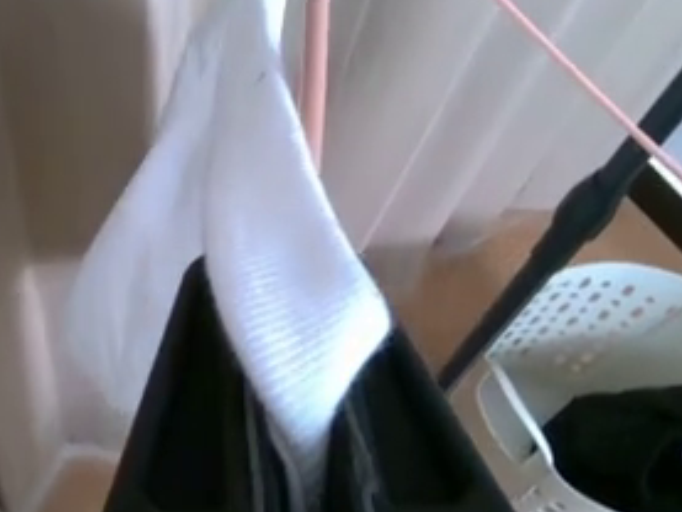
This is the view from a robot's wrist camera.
Tell me how far into the scene point (599, 276) sits, measured from the camera. Use meters.
1.29
Find the distance between point (30, 48) and the camera. Use meters.
0.54
Guess how far point (331, 468) is from the lens. Use meters.
0.09
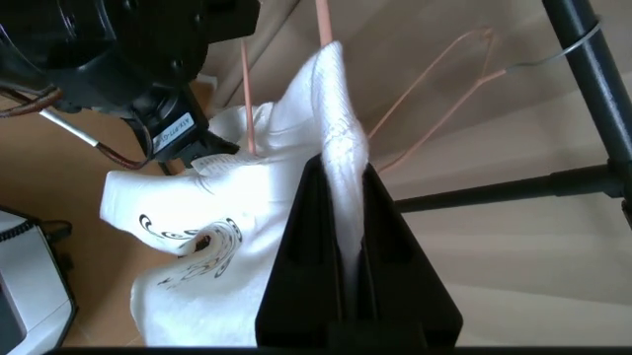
Tell me how far into the scene point (468, 29) sits, measured from the camera. Use meters.
0.56
Find the distance between point (16, 181) and the camera. Use meters.
0.95
Guess how far point (24, 271) is from the lens. Use meters.
0.74
